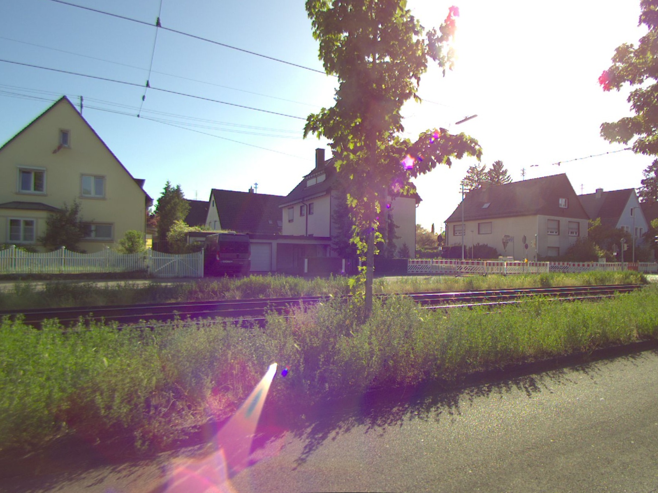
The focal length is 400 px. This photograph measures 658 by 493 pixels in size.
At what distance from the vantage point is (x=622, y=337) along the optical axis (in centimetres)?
624

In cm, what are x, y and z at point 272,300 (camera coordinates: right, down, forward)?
(-165, 152, 1207)

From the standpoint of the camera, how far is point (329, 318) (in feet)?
17.1

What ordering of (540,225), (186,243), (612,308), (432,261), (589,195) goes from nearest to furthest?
(612,308)
(186,243)
(432,261)
(540,225)
(589,195)

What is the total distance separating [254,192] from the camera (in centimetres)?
5838

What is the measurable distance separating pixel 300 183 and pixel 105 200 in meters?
19.8

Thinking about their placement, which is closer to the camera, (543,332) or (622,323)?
(543,332)

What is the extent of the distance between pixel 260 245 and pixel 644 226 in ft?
174

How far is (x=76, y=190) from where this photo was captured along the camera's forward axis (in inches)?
1019

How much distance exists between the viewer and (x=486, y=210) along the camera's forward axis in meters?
52.4

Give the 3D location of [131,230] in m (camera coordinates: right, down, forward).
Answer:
(-12.74, -0.99, 27.18)

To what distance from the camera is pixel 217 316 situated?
9.73m

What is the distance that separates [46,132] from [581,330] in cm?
2924

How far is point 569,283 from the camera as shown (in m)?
19.9

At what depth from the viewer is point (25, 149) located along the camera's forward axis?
2485 centimetres

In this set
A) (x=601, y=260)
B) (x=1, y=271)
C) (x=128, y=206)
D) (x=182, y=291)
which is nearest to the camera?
(x=182, y=291)

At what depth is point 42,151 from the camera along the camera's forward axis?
25195 mm

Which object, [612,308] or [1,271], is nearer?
[612,308]

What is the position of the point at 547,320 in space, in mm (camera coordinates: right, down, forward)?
(3530, 1147, 6309)

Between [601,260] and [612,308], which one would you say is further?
[601,260]

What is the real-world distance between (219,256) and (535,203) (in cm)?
3843

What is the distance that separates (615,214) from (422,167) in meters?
61.4

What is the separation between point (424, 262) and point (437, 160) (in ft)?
82.5
